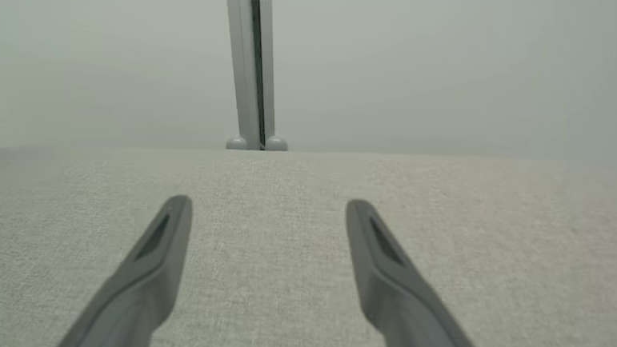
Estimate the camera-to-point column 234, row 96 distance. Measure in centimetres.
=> About 66.8 cm.
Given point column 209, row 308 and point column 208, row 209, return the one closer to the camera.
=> Point column 209, row 308.
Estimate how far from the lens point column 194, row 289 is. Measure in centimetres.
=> About 22.3 cm.
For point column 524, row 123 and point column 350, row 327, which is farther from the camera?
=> Point column 524, row 123.
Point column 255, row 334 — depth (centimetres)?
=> About 19.9 cm.
